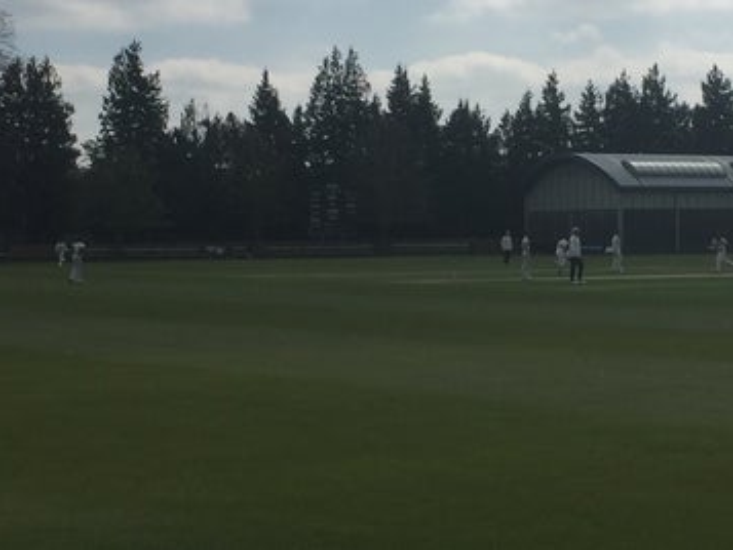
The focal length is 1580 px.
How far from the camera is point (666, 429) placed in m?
13.1

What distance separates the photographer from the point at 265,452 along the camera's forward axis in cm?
1221

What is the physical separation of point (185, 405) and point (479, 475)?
519 centimetres

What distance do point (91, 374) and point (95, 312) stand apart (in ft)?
47.3

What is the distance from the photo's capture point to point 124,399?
1612 cm

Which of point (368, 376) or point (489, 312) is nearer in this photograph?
point (368, 376)

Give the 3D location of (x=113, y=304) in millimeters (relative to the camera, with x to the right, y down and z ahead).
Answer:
(-5792, 685, 36694)

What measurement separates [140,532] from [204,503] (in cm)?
91

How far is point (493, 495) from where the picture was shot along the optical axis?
10171 millimetres

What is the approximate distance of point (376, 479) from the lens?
10.9m

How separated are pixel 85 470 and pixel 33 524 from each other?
1.93m

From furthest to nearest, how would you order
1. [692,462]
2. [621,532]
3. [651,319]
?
[651,319]
[692,462]
[621,532]

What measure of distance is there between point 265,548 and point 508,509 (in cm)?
172

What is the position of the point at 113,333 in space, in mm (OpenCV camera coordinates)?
(-4194, 975, 26572)

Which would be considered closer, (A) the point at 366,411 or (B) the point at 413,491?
(B) the point at 413,491

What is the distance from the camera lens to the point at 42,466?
38.1ft

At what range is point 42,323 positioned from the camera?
29.6 metres

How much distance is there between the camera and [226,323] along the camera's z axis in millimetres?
29034

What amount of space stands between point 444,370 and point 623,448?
6905 millimetres

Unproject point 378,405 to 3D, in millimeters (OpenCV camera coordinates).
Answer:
(120, 1256, 15211)

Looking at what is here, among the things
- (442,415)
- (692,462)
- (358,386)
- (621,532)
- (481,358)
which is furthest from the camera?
(481,358)

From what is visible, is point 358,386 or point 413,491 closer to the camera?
point 413,491

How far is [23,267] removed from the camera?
7168 centimetres
